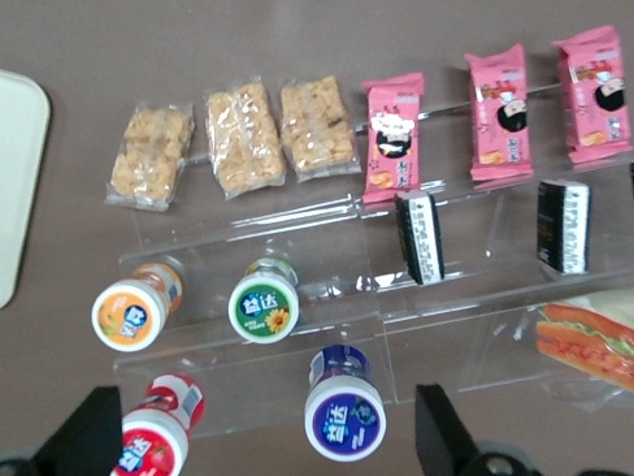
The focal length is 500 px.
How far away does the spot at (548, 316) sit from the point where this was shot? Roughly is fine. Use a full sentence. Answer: The camera is separated from the spot at (548, 316) by 16 inches.
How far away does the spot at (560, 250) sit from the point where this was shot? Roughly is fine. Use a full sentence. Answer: The camera is separated from the spot at (560, 250) by 17 inches.
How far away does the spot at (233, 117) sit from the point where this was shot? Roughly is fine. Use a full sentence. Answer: The camera is separated from the spot at (233, 117) by 20 inches.
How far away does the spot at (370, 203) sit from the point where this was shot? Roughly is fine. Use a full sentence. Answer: The camera is separated from the spot at (370, 203) by 20 inches.
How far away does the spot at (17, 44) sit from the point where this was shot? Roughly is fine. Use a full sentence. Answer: The camera is separated from the spot at (17, 44) by 21 inches.
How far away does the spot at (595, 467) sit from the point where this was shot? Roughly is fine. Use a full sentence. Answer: The camera is separated from the spot at (595, 467) by 24 inches.
